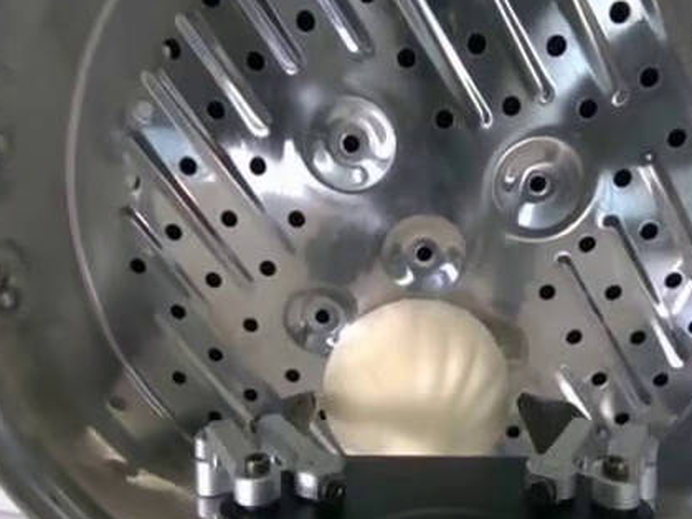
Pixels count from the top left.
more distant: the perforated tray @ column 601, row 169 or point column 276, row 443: the perforated tray @ column 601, row 169
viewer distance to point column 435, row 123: 19.8 cm
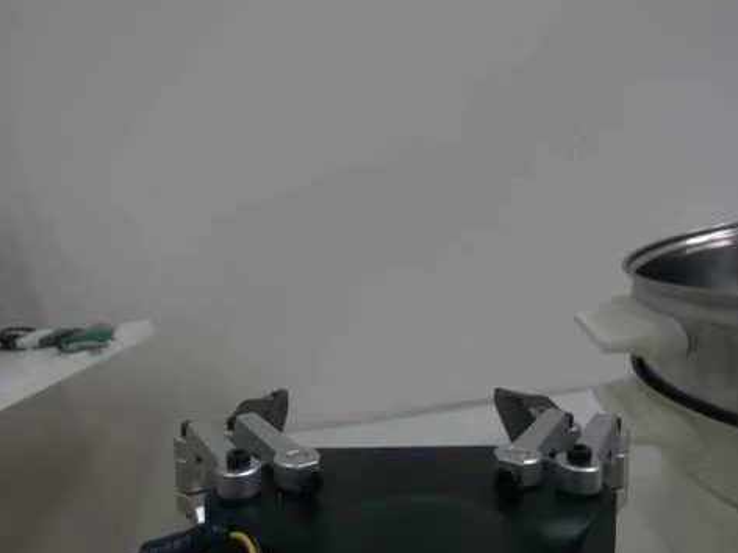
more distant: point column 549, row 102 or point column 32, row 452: point column 32, row 452
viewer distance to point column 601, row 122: 63.7 cm
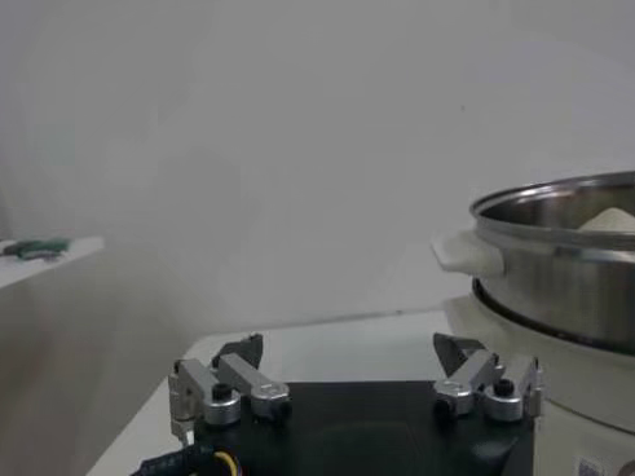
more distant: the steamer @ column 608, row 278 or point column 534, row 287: point column 534, row 287
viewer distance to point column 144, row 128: 70.4 cm
